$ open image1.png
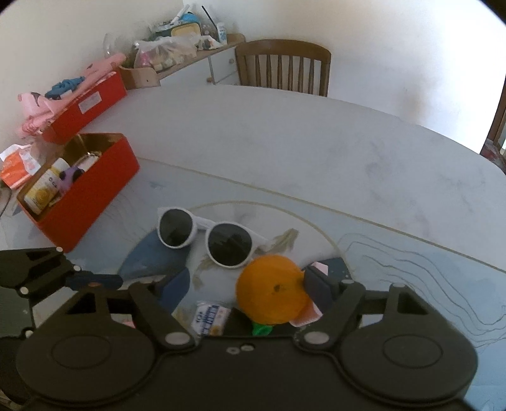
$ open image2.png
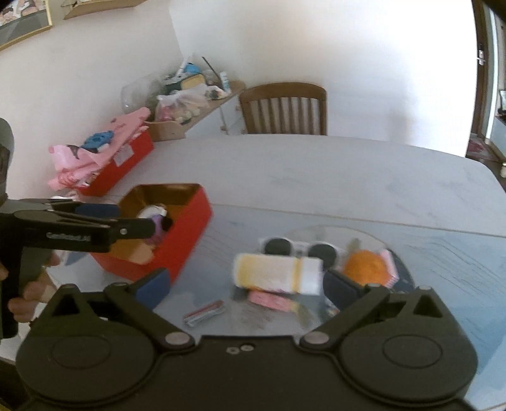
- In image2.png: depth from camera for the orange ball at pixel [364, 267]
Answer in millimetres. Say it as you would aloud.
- Two hundred thirty-two millimetres.
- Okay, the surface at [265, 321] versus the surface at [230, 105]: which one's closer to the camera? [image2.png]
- The surface at [265, 321].
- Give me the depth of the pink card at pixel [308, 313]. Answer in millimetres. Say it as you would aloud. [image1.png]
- One hundred forty-eight millimetres.
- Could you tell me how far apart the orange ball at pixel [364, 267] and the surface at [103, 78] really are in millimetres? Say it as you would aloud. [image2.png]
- One thousand sixty-six millimetres.
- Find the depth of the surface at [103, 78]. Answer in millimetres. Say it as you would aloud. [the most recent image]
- Seven hundred twenty millimetres.
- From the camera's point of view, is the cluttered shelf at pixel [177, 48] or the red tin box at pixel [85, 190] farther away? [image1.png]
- The cluttered shelf.
